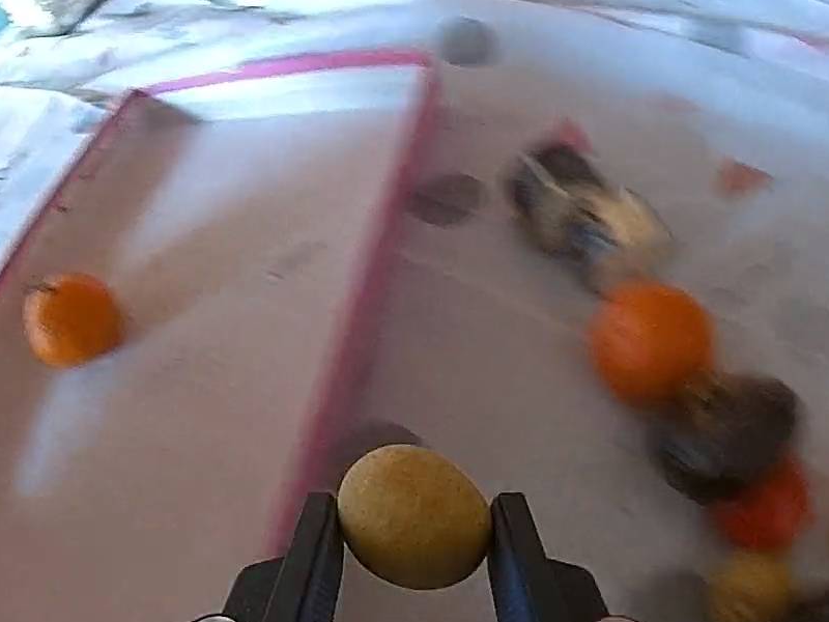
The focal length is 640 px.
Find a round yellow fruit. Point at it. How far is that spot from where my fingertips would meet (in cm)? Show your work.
Where the fingertips would meet: at (418, 515), depth ~ 12.9 cm
Round yellow fruit: at (412, 513), depth ~ 10.8 cm
Ahead = object depth - fingertip depth = 10.8 - 12.9 = -2.1 cm
Right of the fingertips ~ -0.1 cm
Down from the fingertips ~ -0.6 cm
Distance = sqrt(ahead**2 + right**2 + down**2) = sqrt((-2.1)**2 + (-0.1)**2 + (-0.6)**2) = 2.2 cm
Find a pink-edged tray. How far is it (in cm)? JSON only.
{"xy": [358, 282], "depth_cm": 21.2}
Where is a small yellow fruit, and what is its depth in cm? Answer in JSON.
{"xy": [749, 591], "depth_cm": 14.7}
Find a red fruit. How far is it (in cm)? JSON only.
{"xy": [769, 509], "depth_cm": 15.8}
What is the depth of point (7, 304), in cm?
27.0
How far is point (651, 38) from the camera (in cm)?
29.3
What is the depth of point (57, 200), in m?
0.30
